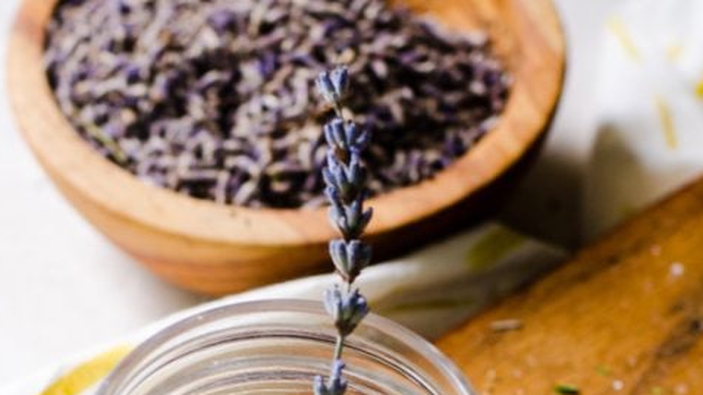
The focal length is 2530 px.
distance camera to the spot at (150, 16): 548 mm
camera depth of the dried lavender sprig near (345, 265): 381 mm
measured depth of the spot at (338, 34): 535 mm
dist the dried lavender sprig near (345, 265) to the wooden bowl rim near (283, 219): 122 mm
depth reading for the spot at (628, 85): 570 mm
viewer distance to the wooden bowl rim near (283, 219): 500 mm
